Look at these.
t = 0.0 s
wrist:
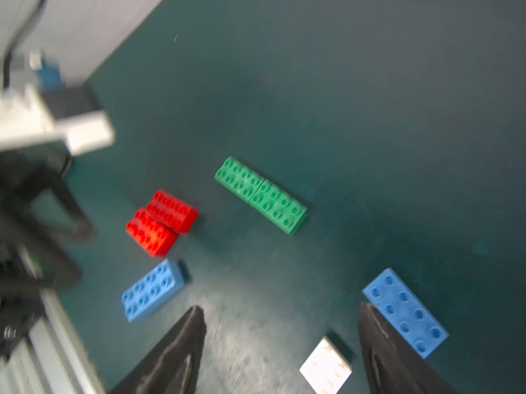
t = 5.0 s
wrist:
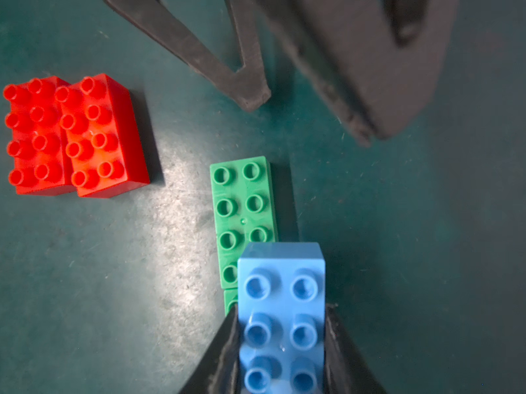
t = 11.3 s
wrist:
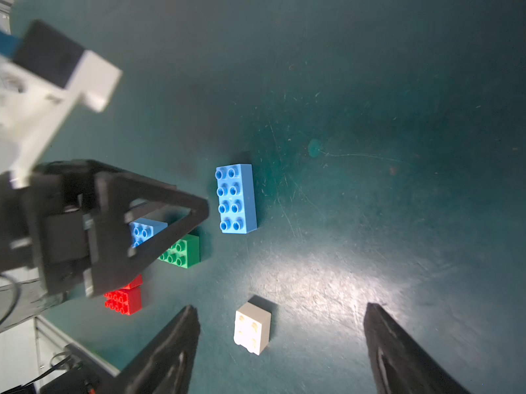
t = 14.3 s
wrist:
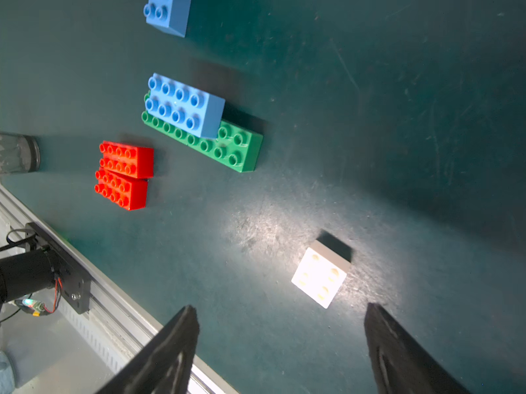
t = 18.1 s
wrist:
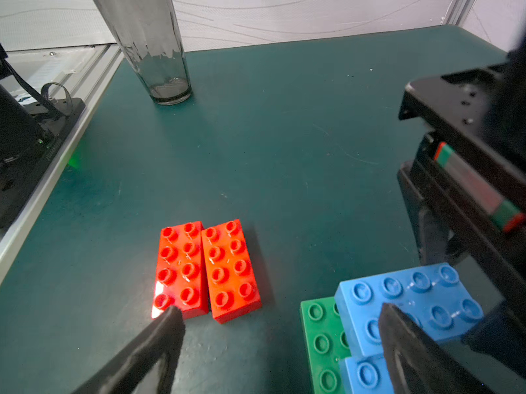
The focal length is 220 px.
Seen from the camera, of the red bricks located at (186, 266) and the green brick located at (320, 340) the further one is the red bricks.
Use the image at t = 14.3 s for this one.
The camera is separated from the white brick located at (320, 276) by 163 mm.
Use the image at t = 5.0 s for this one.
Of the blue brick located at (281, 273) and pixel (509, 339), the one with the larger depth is pixel (509, 339).
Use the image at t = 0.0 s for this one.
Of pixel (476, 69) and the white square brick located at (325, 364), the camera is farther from pixel (476, 69).
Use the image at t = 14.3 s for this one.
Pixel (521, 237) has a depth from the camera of 126 mm.
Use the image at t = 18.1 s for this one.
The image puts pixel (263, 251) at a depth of 196 mm.
